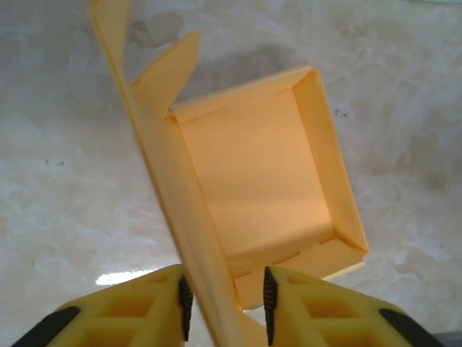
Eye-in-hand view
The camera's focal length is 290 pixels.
Lining my fingers up with the box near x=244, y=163 takes a sideways move of 1.3 centimeters right.
The axial distance from the jaws to the box is 14.7 centimeters.
